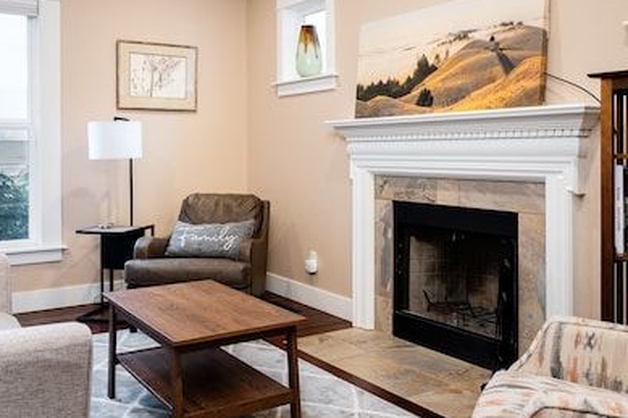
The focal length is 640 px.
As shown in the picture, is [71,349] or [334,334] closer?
[71,349]

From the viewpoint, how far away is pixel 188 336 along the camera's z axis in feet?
7.69

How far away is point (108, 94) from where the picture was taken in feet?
15.4

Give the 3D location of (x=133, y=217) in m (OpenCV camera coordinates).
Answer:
(-1.36, 0.06, 4.82)

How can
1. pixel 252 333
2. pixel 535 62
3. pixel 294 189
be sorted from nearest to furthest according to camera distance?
pixel 252 333, pixel 535 62, pixel 294 189

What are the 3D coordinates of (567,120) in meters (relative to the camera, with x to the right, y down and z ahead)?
(1.11, -0.39, 2.83)

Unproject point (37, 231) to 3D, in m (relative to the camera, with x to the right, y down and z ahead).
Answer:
(-1.97, 0.16, 4.55)

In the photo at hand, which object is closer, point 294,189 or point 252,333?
point 252,333

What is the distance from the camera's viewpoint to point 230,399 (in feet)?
8.07

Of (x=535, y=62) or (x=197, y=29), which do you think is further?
(x=197, y=29)

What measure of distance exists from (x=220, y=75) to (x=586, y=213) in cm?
324

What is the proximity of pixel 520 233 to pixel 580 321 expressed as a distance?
119 centimetres

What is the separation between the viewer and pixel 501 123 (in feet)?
10.2

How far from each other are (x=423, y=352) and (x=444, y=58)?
1608 mm

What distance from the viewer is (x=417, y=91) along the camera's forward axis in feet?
11.9

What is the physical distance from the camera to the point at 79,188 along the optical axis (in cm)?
464

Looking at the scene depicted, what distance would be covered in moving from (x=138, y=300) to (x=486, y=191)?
181cm

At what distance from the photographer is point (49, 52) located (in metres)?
4.41

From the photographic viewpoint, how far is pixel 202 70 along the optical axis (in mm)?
5111

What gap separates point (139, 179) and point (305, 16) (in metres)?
1.78

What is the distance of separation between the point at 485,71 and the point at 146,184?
9.10ft

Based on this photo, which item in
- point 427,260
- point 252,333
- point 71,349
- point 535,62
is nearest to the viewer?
point 71,349

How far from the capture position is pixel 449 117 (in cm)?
330
